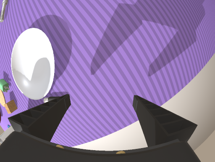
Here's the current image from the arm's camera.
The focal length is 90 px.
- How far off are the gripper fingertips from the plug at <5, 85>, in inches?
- 12.1 inches
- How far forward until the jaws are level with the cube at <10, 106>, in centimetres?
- 1.6 centimetres
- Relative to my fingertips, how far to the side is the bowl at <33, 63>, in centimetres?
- left 14.9 centimetres
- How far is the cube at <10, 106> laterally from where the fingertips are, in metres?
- left 0.296 metres
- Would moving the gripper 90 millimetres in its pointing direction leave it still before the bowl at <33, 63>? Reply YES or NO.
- NO
